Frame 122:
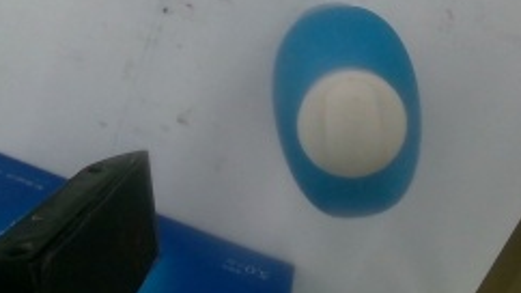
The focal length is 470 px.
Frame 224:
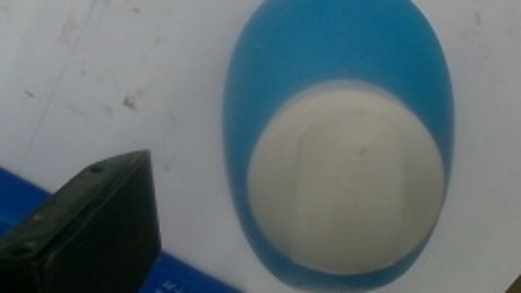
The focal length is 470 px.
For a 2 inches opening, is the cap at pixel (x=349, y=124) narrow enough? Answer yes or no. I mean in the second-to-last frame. Yes.
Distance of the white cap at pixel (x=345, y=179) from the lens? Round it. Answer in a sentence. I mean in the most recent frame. Measured from the camera, the white cap at pixel (x=345, y=179) is 3 inches away.
